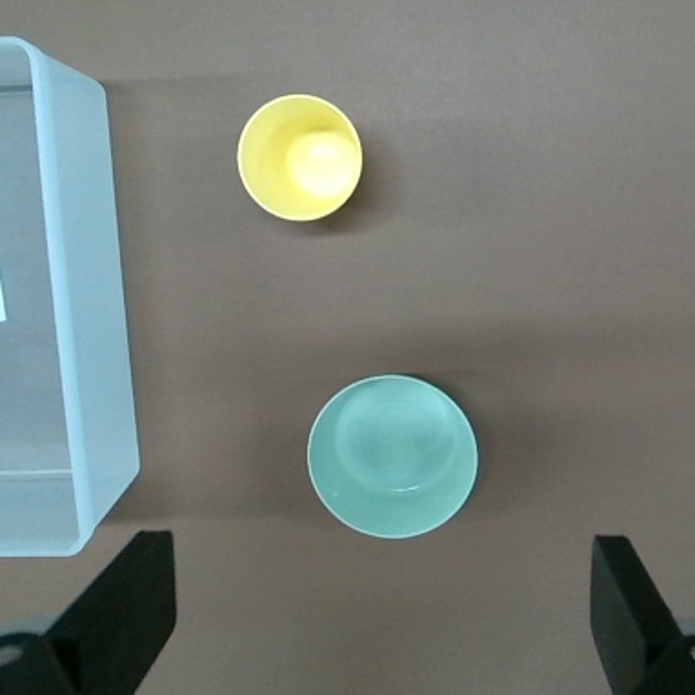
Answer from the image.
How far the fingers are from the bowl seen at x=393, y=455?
approximately 0.380 metres

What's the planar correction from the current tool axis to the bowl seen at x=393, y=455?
0.019 metres to the left and 0.105 metres down

